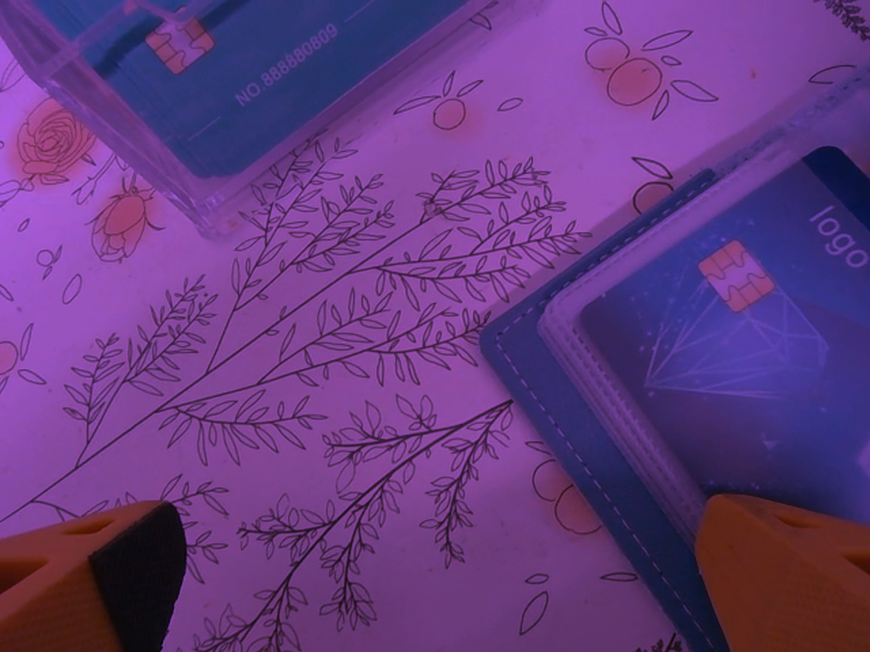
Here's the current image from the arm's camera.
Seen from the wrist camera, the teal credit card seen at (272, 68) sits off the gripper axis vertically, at 7.3 centimetres up.
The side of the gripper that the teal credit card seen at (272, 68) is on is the left.
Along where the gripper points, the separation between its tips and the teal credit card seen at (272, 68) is 6.0 centimetres.
